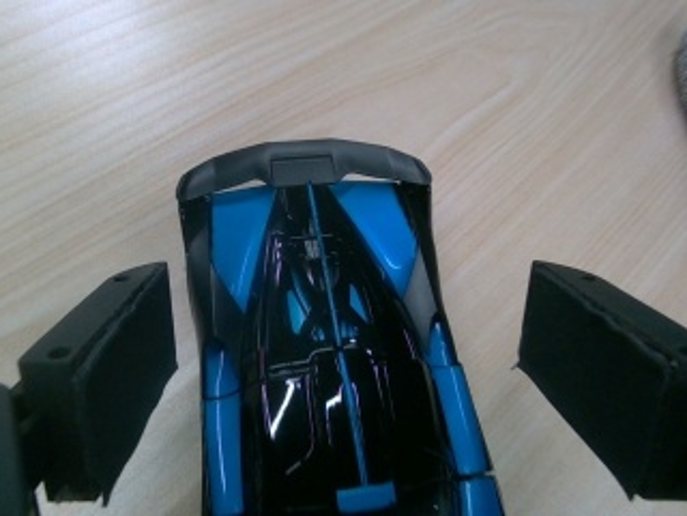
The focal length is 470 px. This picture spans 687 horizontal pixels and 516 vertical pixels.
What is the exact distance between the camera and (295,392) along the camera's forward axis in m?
0.088

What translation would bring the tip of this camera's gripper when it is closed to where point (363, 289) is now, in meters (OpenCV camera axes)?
(0.005, -0.001, -0.011)

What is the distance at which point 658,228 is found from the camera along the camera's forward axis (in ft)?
0.599

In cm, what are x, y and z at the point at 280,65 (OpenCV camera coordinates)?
(-2.6, -7.9, 19.1)

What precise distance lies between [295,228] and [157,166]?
0.072 m

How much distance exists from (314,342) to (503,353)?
0.080 meters

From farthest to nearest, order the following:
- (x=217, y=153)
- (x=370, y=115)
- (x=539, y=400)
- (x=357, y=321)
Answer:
1. (x=370, y=115)
2. (x=217, y=153)
3. (x=539, y=400)
4. (x=357, y=321)

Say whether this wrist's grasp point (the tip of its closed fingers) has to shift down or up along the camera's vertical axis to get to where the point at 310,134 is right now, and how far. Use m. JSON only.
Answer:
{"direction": "up", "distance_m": 0.054}

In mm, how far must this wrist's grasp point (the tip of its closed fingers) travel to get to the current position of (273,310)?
18

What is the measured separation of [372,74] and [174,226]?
106 mm

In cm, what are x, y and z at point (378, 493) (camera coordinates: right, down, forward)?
(0.6, 4.2, 8.3)

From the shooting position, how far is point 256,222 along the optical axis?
11.6 centimetres

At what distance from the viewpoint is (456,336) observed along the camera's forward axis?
148 millimetres

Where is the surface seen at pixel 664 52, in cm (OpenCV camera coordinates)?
(15.2, -9.8, 23.5)

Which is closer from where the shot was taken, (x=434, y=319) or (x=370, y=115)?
(x=434, y=319)

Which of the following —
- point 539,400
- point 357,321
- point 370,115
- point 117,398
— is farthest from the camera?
point 370,115

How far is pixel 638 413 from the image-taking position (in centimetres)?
7.0

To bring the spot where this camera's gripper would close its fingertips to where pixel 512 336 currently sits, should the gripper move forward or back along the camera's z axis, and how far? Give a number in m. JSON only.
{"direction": "forward", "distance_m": 0.038}

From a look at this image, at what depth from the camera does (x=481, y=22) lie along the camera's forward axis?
0.737 feet

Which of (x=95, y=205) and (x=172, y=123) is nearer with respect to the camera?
(x=95, y=205)

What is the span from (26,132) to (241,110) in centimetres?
7.7

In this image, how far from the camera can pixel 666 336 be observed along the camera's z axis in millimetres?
69

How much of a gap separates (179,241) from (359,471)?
0.096 meters

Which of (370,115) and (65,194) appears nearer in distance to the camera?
(65,194)

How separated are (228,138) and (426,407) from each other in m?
0.122

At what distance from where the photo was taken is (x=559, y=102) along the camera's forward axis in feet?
0.679

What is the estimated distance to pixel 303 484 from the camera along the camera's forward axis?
83 millimetres
